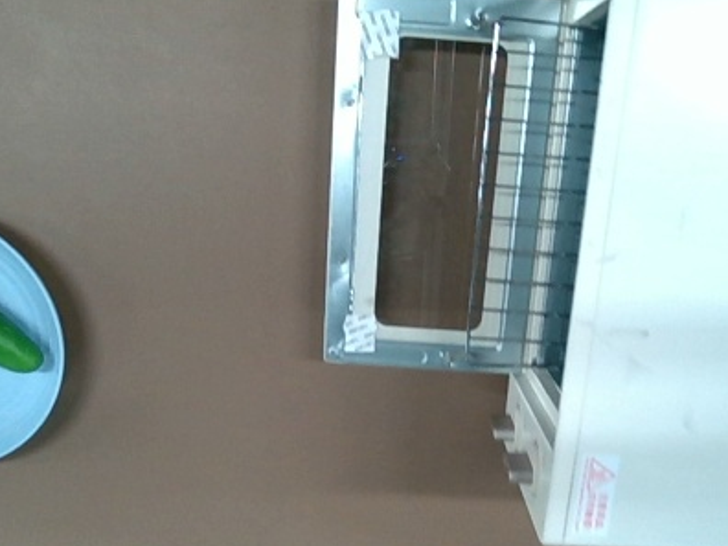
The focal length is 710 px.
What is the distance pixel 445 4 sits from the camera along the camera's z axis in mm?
533

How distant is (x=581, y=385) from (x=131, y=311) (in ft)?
1.28

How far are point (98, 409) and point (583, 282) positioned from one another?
1.469 feet

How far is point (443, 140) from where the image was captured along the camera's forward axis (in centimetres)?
59.3

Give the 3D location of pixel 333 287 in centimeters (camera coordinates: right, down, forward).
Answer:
(-2.4, 1.3, 57.2)

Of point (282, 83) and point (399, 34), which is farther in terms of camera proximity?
point (282, 83)

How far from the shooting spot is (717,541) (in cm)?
42.0

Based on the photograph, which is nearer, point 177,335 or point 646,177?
point 646,177

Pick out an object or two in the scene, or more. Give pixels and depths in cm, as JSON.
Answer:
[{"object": "open door", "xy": [346, 171], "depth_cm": 55.7}]

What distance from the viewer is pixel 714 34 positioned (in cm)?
37.1

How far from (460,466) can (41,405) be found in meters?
0.37

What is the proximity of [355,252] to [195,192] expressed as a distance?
145 millimetres

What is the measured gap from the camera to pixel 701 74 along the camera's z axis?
375 mm

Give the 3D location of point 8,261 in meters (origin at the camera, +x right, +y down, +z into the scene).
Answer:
(-0.294, -0.008, 0.605)

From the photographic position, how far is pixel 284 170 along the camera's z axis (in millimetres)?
598

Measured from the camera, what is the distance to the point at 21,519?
0.65 meters

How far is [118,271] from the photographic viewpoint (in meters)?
0.61

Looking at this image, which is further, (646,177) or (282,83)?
(282,83)
